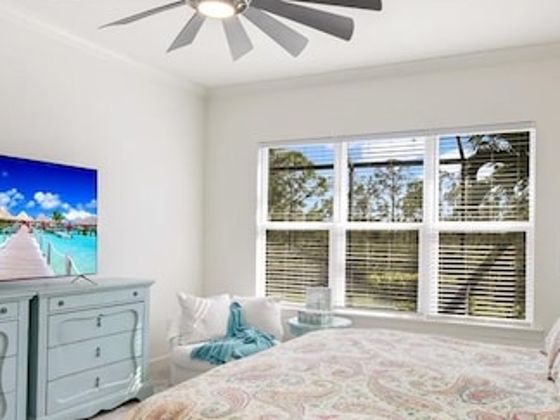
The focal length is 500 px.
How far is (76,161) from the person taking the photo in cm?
402

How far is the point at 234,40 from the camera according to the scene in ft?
9.16

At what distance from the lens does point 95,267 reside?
12.4 feet

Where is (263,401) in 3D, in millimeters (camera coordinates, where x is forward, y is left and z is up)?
(1741, 52, -680)

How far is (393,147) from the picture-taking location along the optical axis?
432cm

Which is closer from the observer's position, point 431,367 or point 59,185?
point 431,367

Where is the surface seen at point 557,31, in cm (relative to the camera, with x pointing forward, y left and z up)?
(337, -195, 124)

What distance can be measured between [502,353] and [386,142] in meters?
2.36

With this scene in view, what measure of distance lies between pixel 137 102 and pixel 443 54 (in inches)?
103

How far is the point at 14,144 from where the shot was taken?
3630 millimetres

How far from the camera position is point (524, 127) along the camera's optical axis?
3720 mm

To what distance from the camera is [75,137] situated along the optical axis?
158 inches

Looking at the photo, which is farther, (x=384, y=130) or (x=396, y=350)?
(x=384, y=130)

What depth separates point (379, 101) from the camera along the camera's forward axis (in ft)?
14.2

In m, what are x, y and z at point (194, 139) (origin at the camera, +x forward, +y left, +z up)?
(5.12, 0.82, 0.69)

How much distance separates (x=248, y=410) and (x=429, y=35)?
2965mm

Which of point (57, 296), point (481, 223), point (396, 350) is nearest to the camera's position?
point (396, 350)

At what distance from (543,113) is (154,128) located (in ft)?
10.8

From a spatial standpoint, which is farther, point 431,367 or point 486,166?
point 486,166

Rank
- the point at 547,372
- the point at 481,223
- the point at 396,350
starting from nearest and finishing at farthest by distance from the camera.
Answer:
the point at 547,372 < the point at 396,350 < the point at 481,223

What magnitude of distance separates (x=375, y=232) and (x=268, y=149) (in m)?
1.36

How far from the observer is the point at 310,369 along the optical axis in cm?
216

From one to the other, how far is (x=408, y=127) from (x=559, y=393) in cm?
284
